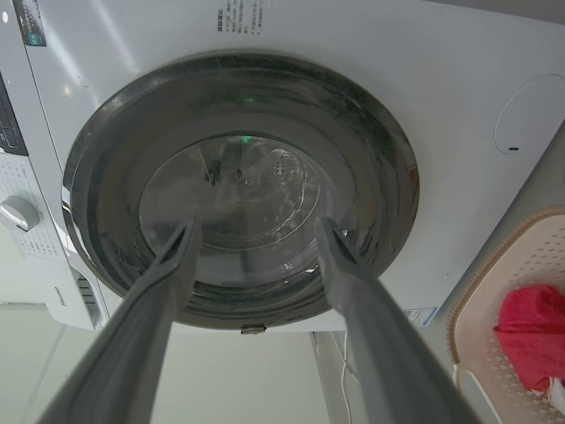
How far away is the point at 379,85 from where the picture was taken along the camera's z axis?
372mm

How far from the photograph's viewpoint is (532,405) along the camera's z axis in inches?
16.66

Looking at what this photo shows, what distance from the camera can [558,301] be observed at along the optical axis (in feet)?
1.429

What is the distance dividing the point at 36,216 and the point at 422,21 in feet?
1.924

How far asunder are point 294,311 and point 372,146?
34.1cm

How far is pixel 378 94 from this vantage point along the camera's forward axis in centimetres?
37.8

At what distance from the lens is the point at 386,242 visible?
472 millimetres

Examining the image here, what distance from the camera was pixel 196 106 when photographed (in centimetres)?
30.8

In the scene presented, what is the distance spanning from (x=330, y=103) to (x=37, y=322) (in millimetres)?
1799

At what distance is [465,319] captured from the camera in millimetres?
483

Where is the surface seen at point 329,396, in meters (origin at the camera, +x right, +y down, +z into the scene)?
(0.219, 0.877, 1.403)

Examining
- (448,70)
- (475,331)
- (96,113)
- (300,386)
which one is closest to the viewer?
(96,113)

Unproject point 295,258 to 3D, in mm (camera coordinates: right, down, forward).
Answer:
(22, 87, 548)

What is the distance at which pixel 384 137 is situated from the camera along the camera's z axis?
1.204 ft

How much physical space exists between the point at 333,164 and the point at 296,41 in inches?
6.03

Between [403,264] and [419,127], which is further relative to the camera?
[403,264]

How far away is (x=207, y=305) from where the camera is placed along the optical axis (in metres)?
0.535

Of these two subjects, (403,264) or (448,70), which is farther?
(403,264)

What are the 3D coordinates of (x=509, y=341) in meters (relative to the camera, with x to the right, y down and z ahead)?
(0.319, 0.182, 0.430)

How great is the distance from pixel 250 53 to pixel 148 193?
22.6cm

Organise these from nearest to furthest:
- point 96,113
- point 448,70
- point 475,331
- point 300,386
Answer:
point 96,113, point 448,70, point 475,331, point 300,386

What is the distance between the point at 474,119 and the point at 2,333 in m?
2.017
